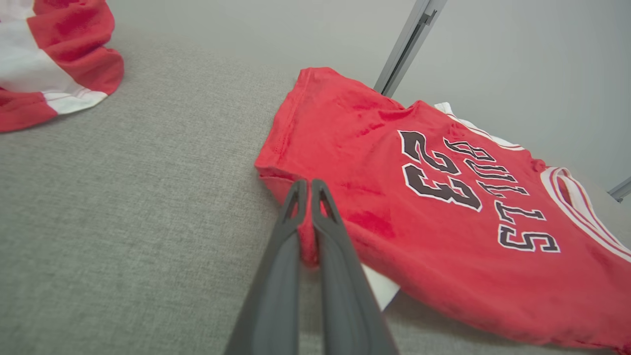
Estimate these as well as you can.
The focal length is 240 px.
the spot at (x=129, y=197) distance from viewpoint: 14.1 cm
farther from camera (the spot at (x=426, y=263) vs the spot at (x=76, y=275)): the spot at (x=426, y=263)
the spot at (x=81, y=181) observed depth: 13.9 cm
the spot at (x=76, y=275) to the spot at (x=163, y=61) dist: 24.4 cm
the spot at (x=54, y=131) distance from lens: 15.6 cm
